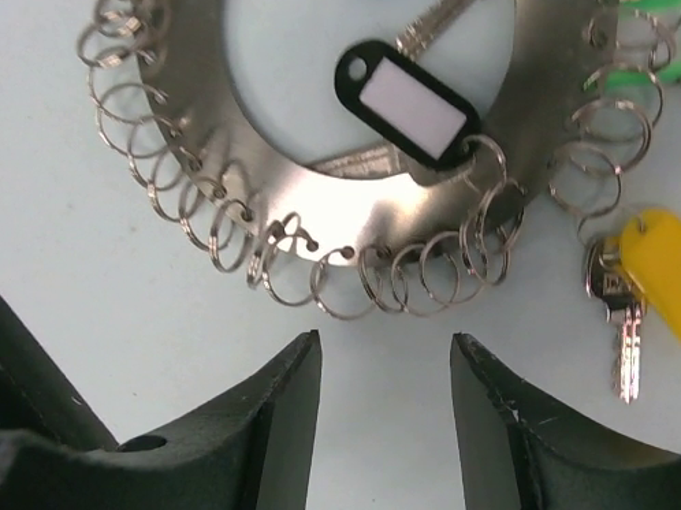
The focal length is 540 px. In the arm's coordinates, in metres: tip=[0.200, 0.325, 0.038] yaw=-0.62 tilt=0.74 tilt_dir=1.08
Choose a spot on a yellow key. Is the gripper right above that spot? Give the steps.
Yellow key: pixel (663, 260)
Spot straight below the gripper: (395, 324)
Gap right in the image ≈ 0.080 m
Gap up in the image ≈ 0.022 m
Image right, in the arm's axes = (cos(yaw), sin(yaw)) = (cos(-0.62), sin(-0.62)) = (0.814, -0.581)
Image up, in the arm's axes = (-sin(yaw), cos(yaw)) = (0.581, 0.814)
Move = gap right · image right + gap up · image up = 0.080 · (0.814, -0.581) + 0.022 · (0.581, 0.814) = (0.078, -0.029) m
New position = tip + move = (0.200, 0.325) + (0.078, -0.029) = (0.278, 0.296) m
Length of the move = √(0.078² + (-0.029)²) = 0.083 m
Lined up (within 0.02 m)? 0.083 ≥ 0.02, so no
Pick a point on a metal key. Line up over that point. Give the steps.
Metal key: pixel (606, 286)
Spot straight below the gripper: (395, 324)
Gap right in the image ≈ 0.065 m
Gap up in the image ≈ 0.013 m
Image right, in the arm's axes = (cos(yaw), sin(yaw)) = (cos(-0.62), sin(-0.62)) = (0.814, -0.581)
Image up, in the arm's axes = (-sin(yaw), cos(yaw)) = (0.581, 0.814)
Move = gap right · image right + gap up · image up = 0.065 · (0.814, -0.581) + 0.013 · (0.581, 0.814) = (0.060, -0.027) m
New position = tip + move = (0.200, 0.325) + (0.060, -0.027) = (0.260, 0.298) m
Length of the move = √(0.060² + (-0.027)²) = 0.066 m
Lined up to begin with (within 0.02 m)? 0.066 ≥ 0.02, so no
